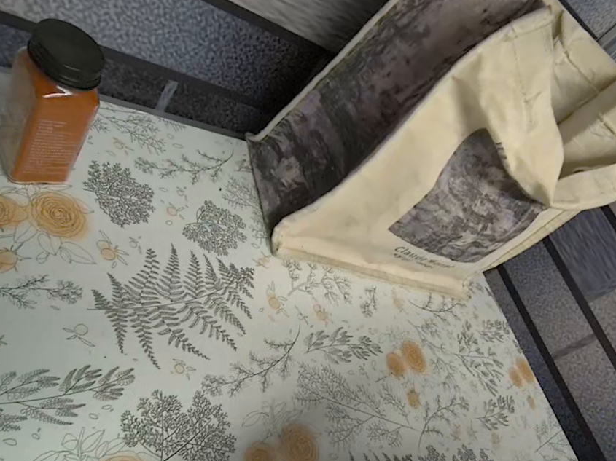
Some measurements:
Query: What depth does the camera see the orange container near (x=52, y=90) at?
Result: 0.309 m.
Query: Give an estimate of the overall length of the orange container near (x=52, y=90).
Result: 0.108 m.
